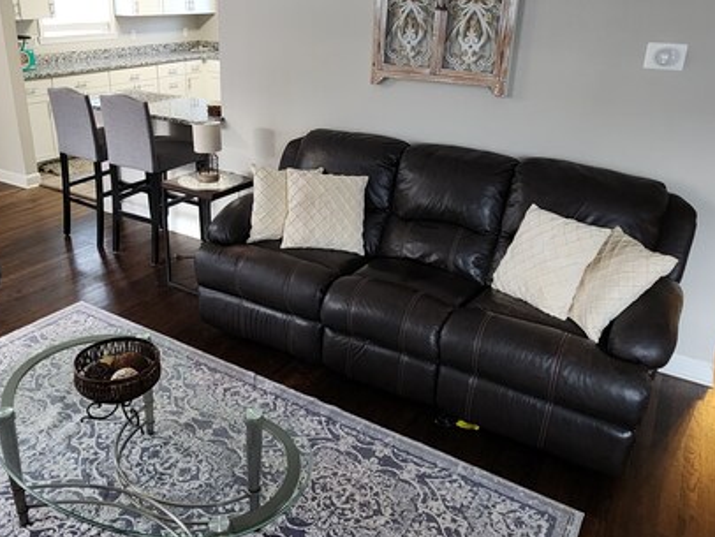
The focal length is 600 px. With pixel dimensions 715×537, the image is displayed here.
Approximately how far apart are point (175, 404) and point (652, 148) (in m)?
2.35

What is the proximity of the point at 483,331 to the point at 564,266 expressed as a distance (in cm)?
48

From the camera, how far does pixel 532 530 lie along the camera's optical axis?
2186mm

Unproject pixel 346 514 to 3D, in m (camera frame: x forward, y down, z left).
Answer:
(2.18, 0.84, 0.05)

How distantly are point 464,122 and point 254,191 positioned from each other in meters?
1.17

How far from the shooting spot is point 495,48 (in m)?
2.95

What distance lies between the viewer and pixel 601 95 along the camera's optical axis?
2859 millimetres

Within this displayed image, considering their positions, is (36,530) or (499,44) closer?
(36,530)

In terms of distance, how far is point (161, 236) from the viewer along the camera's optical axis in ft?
14.2

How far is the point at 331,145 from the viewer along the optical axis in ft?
10.9

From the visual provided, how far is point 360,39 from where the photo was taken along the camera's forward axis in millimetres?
3295

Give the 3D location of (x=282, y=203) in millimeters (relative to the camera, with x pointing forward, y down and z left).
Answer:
(3161, -348, 399)

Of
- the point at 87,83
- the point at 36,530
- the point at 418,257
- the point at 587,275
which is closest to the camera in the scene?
the point at 36,530

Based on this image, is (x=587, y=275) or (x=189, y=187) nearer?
(x=587, y=275)

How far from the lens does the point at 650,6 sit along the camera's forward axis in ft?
8.66

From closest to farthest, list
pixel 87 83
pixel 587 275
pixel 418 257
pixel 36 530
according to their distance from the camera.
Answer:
pixel 36 530 → pixel 587 275 → pixel 418 257 → pixel 87 83

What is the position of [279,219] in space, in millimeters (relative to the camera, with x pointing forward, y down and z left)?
(3143, -263, 415)

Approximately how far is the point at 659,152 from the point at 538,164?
527 mm

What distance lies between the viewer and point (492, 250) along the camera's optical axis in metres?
2.96

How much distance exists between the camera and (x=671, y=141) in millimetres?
2799

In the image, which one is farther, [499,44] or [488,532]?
[499,44]

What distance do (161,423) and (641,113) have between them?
2431 millimetres

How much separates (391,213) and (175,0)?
5063 mm
